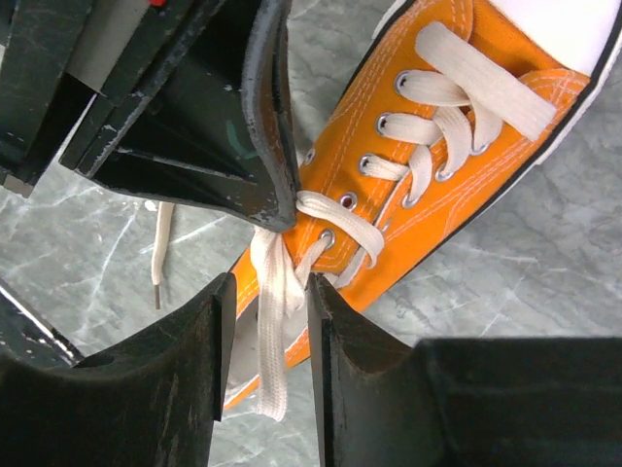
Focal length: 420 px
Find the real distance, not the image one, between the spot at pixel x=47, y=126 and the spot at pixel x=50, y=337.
around 10.1 inches

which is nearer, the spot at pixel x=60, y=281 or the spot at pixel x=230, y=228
the spot at pixel x=230, y=228

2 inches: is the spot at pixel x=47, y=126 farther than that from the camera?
yes

